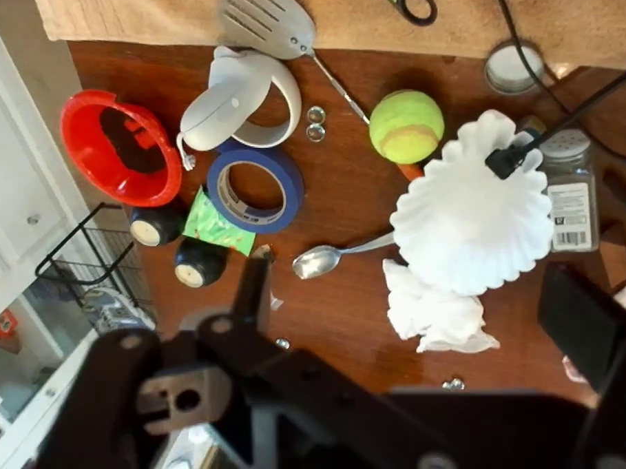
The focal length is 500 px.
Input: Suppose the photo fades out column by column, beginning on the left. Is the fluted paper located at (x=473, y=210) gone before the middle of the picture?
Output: No.
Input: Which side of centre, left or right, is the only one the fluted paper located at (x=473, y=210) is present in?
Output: Right.
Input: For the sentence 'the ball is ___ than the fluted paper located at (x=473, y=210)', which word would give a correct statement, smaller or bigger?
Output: Smaller.
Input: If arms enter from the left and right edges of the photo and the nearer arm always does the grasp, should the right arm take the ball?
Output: Yes.
